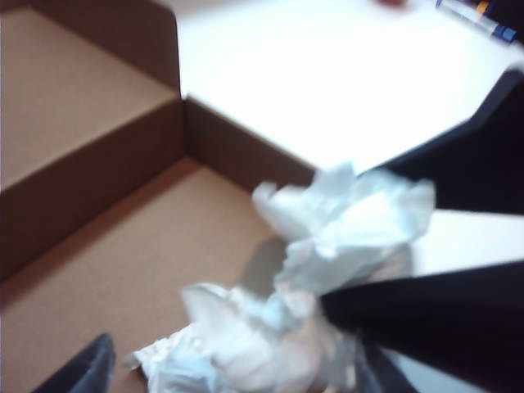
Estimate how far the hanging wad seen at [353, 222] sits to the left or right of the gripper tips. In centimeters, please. 3.6 cm right.
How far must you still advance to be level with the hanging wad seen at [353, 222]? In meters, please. 0.035 m.
